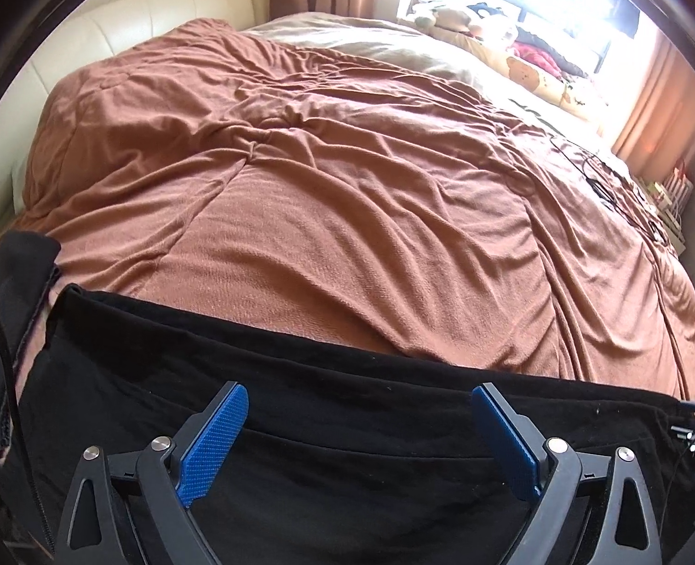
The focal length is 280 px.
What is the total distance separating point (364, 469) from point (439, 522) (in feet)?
0.207

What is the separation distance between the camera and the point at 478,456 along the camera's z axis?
0.477 ft

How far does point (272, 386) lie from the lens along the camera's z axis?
16.9 centimetres

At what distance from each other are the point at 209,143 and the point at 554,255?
489mm

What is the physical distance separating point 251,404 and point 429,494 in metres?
0.128

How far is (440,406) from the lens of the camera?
16.7 cm

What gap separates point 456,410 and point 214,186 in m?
0.336

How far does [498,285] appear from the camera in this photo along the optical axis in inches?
10.00

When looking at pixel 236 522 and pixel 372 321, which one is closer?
pixel 236 522

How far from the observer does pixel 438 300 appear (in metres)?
0.236

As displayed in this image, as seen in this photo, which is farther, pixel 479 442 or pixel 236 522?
pixel 479 442

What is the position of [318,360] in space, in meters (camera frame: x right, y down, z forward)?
(-0.019, 0.052, 0.184)

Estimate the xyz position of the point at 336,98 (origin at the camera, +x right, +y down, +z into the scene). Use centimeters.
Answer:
(-2.2, -33.6, 43.4)

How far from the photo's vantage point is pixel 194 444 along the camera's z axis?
6.7cm

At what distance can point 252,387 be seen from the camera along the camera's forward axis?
0.547 feet

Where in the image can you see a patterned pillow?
[538, 72]

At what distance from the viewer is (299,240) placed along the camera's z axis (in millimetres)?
258
